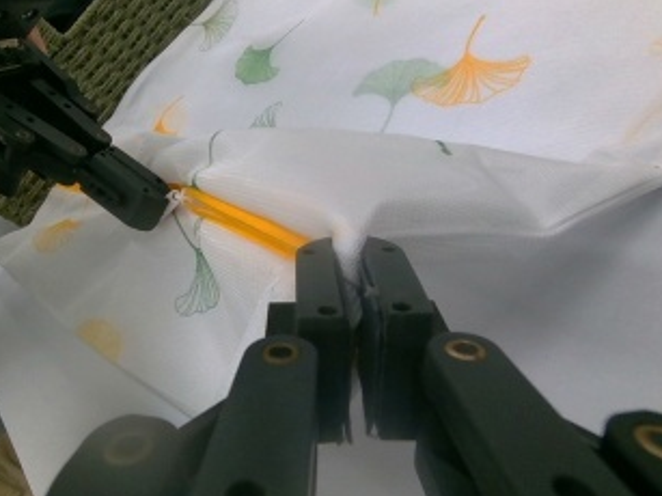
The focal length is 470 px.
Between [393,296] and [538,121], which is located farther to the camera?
[538,121]

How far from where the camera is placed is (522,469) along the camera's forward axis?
0.049 metres

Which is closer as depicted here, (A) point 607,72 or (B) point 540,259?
(B) point 540,259

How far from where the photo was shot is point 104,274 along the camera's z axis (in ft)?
0.856

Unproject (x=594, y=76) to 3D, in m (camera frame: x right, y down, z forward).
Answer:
(0.106, -0.069, 0.194)

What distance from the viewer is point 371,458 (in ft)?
0.514

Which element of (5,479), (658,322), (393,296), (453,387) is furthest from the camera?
(5,479)

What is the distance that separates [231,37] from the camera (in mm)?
373

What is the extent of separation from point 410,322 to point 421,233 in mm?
72

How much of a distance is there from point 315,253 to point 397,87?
17.1 centimetres

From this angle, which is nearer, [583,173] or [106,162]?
[583,173]

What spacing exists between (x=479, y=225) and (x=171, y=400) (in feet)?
0.503

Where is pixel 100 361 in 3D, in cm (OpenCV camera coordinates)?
(-13.0, 6.4, 25.5)

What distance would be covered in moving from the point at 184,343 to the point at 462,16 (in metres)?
0.220

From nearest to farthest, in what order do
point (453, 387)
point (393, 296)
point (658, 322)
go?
point (453, 387), point (393, 296), point (658, 322)

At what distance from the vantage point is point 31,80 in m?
0.222

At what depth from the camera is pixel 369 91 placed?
25.7cm

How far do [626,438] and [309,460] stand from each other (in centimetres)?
3.7

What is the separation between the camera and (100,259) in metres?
0.268

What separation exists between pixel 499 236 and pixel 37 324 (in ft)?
0.991

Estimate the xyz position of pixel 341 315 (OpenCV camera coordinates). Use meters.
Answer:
(0.002, 0.011, 0.079)

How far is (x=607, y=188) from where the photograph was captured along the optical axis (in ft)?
0.497

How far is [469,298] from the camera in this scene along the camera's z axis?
6.53 inches
